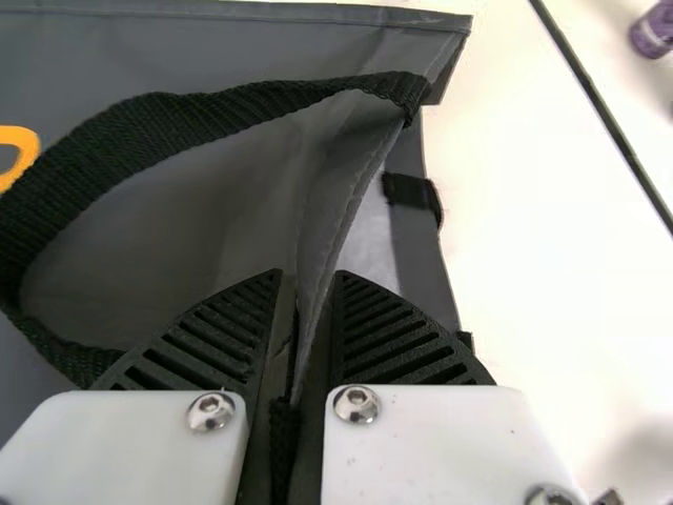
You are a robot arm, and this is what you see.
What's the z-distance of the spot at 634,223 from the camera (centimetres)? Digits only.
44.4
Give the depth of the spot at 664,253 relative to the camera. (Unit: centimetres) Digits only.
44.1
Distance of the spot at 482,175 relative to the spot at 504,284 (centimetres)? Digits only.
11.4
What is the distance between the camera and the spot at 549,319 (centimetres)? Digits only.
39.4
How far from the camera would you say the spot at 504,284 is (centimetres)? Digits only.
39.4
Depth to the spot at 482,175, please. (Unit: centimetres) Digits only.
42.3
